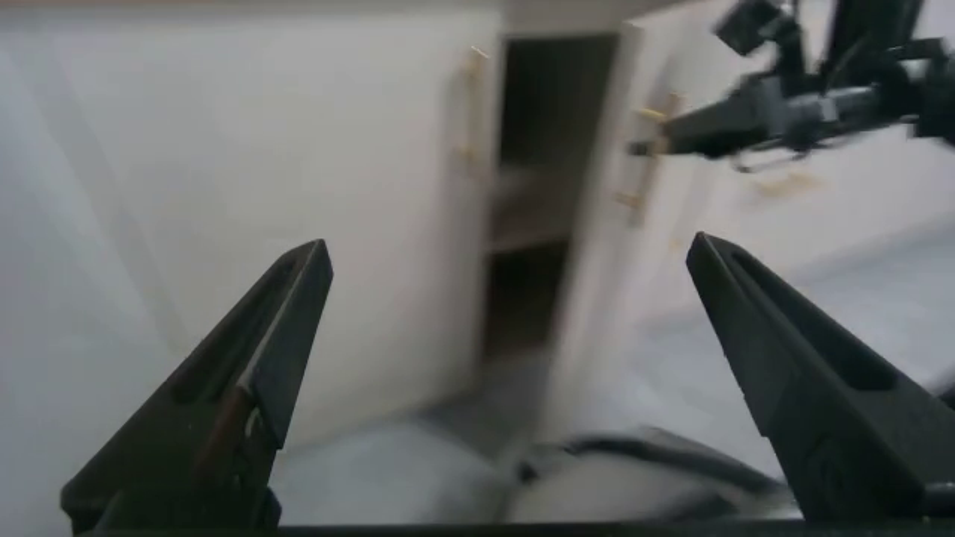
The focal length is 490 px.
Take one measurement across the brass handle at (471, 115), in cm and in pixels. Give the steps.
Actual size ≈ 12.9 cm
Opposite edges: (467, 163), (478, 48)
Size in pixels = √((478 - 467)² + (163 - 48)²) = 116 px
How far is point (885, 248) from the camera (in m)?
1.35
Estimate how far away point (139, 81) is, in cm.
37.9
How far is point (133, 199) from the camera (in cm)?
43.8
